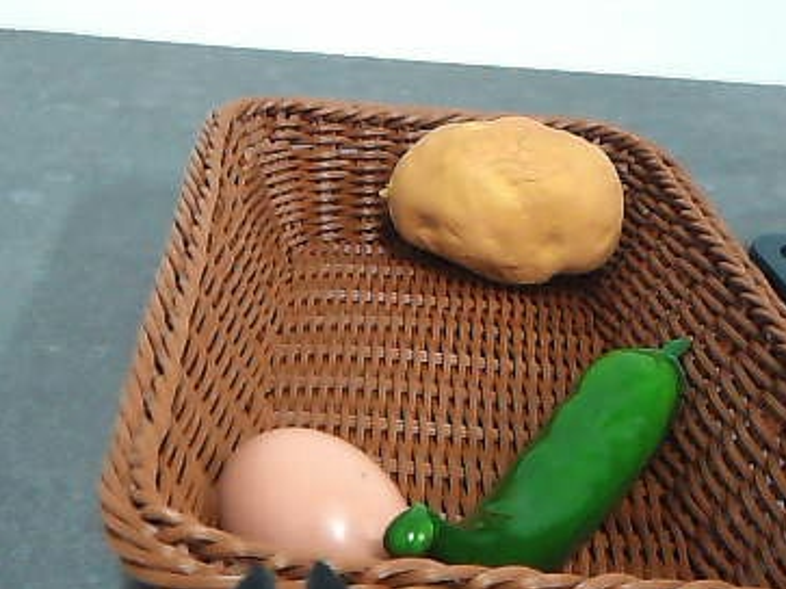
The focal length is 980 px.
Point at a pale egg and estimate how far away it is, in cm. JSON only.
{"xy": [302, 492], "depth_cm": 24.1}
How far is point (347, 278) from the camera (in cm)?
41.4
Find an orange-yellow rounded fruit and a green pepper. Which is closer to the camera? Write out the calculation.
Orange-yellow rounded fruit: at (514, 195), depth ≈ 37.1 cm
Green pepper: at (566, 481), depth ≈ 27.0 cm
Depths: 27.0 < 37.1
Answer: green pepper
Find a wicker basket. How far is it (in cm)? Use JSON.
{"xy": [778, 546], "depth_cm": 26.1}
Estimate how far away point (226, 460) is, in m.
0.286
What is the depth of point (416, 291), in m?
0.408
